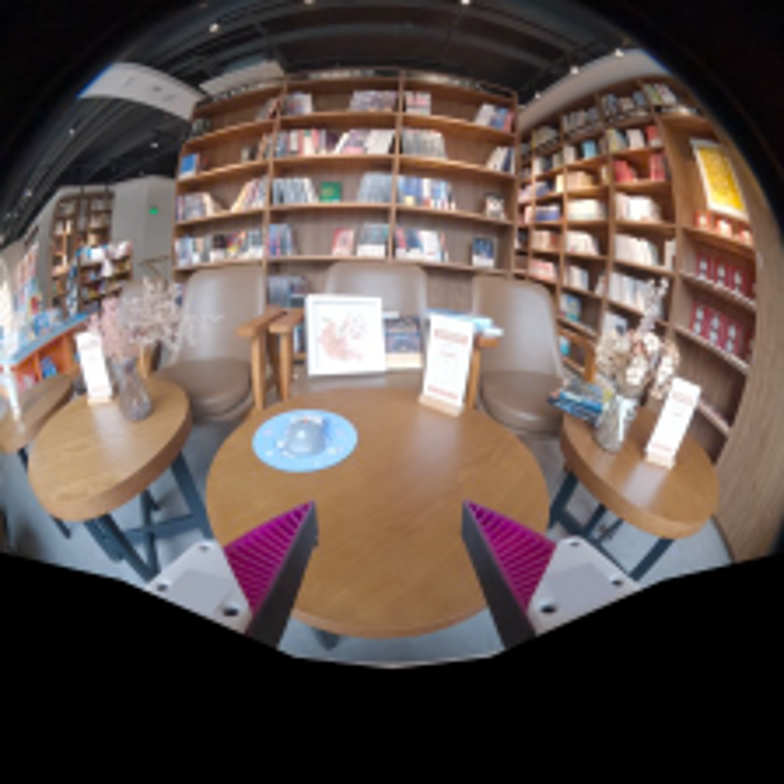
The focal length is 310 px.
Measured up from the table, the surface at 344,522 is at 0.0 centimetres.
